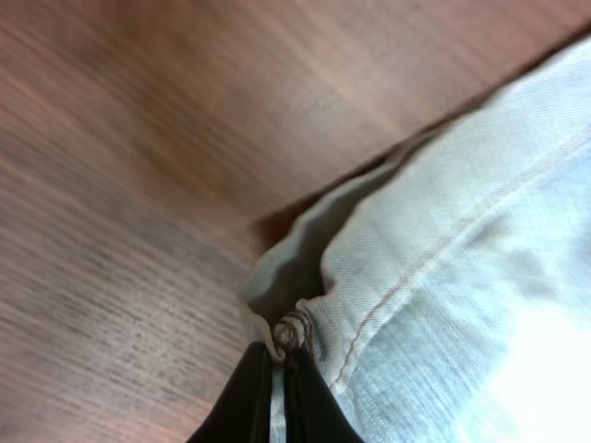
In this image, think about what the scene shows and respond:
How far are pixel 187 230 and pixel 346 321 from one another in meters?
0.063

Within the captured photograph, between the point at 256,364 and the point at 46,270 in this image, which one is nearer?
the point at 256,364

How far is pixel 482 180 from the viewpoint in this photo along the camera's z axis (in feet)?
0.449

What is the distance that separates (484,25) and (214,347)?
0.136 meters

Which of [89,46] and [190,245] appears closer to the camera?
[89,46]

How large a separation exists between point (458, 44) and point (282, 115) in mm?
58

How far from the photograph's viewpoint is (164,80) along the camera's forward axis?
0.363ft

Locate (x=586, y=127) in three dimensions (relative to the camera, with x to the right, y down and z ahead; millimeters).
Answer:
(99, -32, 137)

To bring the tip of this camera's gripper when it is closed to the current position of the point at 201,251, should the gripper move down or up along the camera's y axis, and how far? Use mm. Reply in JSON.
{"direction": "up", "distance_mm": 24}

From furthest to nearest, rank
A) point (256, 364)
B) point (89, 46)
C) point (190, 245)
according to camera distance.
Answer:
1. point (190, 245)
2. point (89, 46)
3. point (256, 364)

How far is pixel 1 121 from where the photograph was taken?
4.17 inches

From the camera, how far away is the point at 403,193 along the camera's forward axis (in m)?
0.132

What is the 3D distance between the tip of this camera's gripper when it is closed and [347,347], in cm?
5.7

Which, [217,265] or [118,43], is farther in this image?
[217,265]

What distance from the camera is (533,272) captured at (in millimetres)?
153

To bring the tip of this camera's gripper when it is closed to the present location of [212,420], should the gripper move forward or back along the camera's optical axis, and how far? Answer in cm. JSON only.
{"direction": "back", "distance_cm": 3.5}

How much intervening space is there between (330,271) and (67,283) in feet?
0.276

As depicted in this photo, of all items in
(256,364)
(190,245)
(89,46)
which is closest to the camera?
(256,364)

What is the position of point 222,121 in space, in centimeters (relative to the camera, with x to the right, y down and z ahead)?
(-2.2, -2.9, 11.7)

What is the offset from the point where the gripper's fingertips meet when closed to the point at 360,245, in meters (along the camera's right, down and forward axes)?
(0.025, -0.026, 0.039)

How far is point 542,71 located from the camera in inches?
5.08

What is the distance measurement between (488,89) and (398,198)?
4.5 cm

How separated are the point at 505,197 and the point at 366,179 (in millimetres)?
52

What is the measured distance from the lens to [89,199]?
0.117 m

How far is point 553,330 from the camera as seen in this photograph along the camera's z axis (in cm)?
16.2

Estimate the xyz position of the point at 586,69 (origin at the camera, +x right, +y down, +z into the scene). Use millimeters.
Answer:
(94, -49, 131)

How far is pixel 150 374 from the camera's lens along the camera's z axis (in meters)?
0.138
